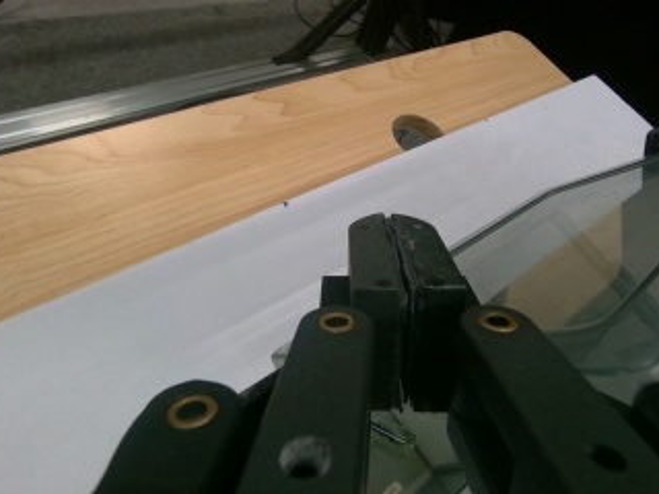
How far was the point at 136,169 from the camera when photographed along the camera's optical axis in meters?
0.265

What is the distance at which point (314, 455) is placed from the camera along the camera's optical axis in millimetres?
51

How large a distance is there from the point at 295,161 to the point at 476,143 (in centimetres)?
14.3

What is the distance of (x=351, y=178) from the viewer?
28.3 centimetres

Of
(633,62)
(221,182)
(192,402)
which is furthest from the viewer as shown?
(633,62)

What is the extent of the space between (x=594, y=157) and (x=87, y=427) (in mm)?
409

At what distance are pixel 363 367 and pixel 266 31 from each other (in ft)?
5.152

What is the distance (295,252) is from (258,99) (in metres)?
0.140

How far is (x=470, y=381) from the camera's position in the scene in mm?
73

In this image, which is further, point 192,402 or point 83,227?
point 83,227

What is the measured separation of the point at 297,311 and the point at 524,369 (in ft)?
0.560

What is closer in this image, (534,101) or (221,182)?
(221,182)

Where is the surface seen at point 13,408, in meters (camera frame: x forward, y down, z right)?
(0.172, 0.062, -0.120)

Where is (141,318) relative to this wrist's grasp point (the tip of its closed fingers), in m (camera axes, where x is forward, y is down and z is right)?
(0.091, 0.030, -0.097)

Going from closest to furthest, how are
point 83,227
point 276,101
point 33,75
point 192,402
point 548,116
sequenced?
point 192,402 → point 83,227 → point 276,101 → point 548,116 → point 33,75

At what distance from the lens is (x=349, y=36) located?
4.792ft

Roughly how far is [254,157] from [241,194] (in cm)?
3.3

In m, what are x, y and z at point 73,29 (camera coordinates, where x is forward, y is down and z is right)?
(1.213, -0.584, -0.689)

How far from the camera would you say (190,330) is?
8.11 inches

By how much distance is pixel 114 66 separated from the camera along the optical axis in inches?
46.84

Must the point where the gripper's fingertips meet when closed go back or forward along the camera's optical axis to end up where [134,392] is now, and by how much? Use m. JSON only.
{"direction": "forward", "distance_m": 0.076}

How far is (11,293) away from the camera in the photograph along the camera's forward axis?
0.211 m

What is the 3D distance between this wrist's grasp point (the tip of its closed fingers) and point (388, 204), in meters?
0.173

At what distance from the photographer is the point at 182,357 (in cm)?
19.9

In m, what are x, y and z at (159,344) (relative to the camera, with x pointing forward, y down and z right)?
(0.199, 0.043, -0.075)

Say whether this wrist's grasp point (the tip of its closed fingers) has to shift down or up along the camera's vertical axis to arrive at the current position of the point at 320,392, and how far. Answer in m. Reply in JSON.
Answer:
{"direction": "down", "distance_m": 0.017}
